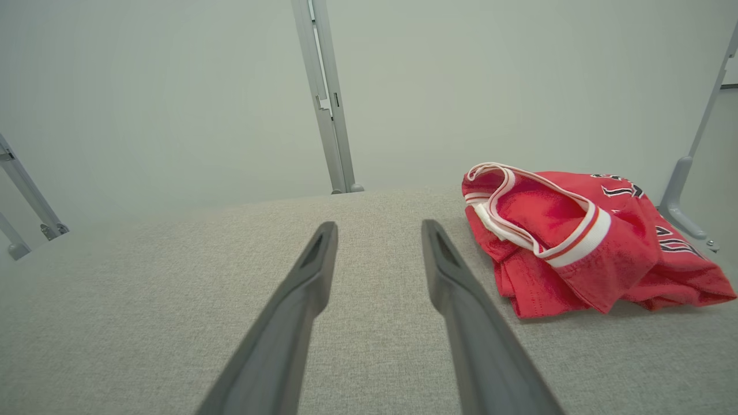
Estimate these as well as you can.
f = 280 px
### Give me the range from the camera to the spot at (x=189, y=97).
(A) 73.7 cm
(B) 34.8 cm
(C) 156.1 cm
A

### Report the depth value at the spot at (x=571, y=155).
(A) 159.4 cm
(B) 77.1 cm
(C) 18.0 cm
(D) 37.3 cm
B

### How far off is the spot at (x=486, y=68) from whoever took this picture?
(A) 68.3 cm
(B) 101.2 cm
A

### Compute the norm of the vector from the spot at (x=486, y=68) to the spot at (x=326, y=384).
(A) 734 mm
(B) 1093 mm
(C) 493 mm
A

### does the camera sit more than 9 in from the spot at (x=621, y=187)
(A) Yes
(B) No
A

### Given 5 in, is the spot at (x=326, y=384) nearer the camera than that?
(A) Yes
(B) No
B

